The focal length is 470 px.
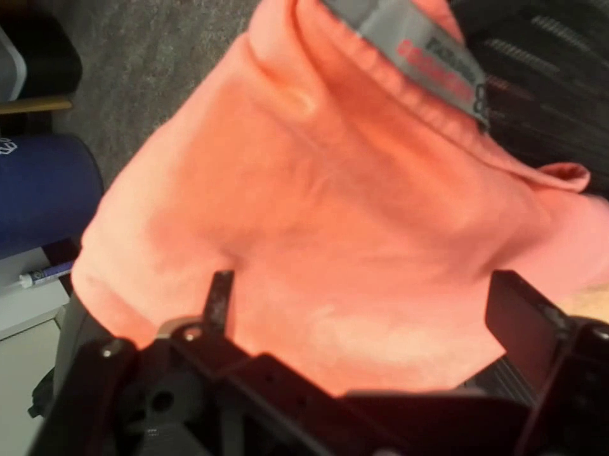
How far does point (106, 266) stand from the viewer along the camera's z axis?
191mm

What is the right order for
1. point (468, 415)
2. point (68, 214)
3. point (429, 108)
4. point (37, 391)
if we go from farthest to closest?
point (68, 214), point (37, 391), point (429, 108), point (468, 415)

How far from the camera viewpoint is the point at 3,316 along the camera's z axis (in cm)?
223.1

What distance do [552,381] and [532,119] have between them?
113 millimetres

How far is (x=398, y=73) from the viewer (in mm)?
130

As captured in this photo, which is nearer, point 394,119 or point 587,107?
point 394,119

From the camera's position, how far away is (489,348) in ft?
0.678

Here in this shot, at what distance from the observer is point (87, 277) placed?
0.205 m

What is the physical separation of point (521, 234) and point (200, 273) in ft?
0.392

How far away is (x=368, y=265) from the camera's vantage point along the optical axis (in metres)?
0.176

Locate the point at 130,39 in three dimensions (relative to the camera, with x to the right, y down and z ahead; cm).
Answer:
(-65.9, -71.4, 171.7)

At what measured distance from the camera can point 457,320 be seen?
197 millimetres

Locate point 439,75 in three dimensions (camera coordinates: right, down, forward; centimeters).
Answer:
(3.7, -4.2, 13.2)

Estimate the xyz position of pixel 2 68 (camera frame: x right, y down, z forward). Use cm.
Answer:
(-116.5, -61.7, 171.6)

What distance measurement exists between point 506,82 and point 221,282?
0.109 metres

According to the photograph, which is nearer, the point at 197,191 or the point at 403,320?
the point at 197,191

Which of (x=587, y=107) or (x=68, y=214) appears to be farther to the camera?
(x=68, y=214)

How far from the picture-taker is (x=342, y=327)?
0.642ft

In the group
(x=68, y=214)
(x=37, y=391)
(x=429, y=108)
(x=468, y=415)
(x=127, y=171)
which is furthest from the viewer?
(x=68, y=214)

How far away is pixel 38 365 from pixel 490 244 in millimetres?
2603

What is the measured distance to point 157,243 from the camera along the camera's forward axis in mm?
172

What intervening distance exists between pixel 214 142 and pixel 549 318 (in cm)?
11.1
